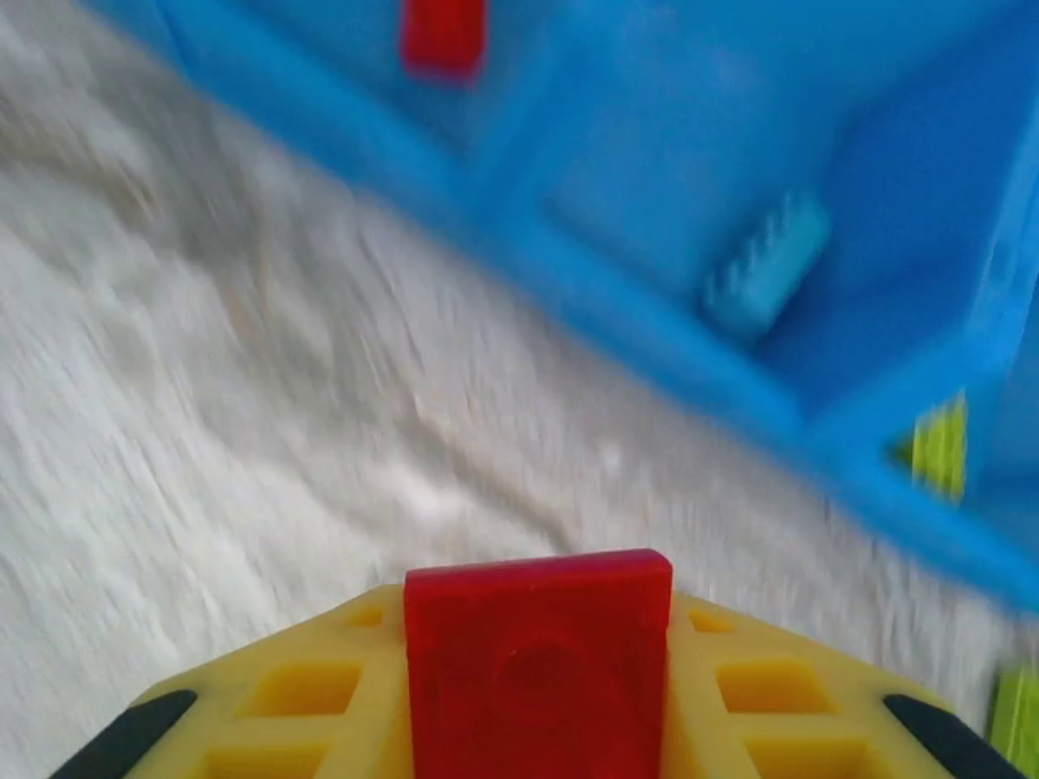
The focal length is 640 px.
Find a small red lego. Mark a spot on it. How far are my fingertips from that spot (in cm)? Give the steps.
Where the fingertips would meet: at (536, 630), depth ~ 9.3 cm
Small red lego: at (538, 649), depth ~ 6.7 cm
Forward = object depth - fingertip depth = 6.7 - 9.3 = -2.6 cm
Right of the fingertips ~ 0.0 cm
Down from the fingertips ~ -0.8 cm
Total distance = sqrt(forward**2 + right**2 + down**2) = sqrt((-2.6)**2 + 0.0**2 + (-0.8)**2) = 2.7 cm
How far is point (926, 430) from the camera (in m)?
0.29
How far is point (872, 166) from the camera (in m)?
0.30
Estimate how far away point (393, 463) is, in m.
0.24
